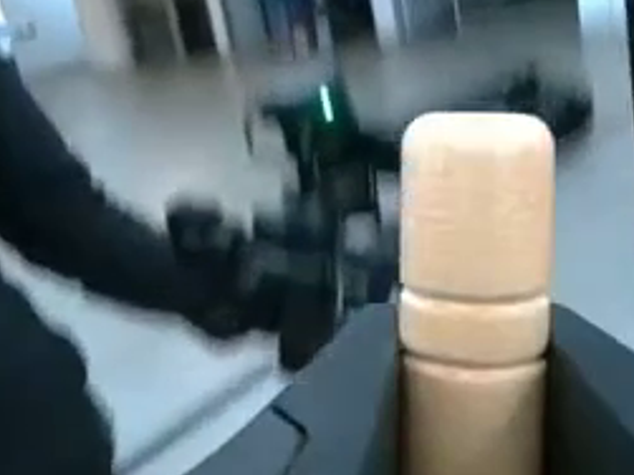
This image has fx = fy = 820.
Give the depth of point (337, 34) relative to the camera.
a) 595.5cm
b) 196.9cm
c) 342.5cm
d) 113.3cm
a) 595.5cm
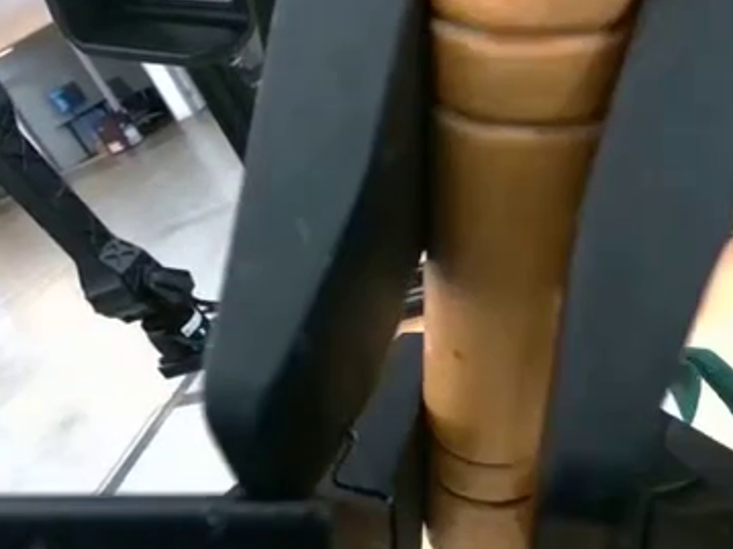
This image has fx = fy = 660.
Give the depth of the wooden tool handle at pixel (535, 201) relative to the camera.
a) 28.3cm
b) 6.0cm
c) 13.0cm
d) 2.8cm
b) 6.0cm
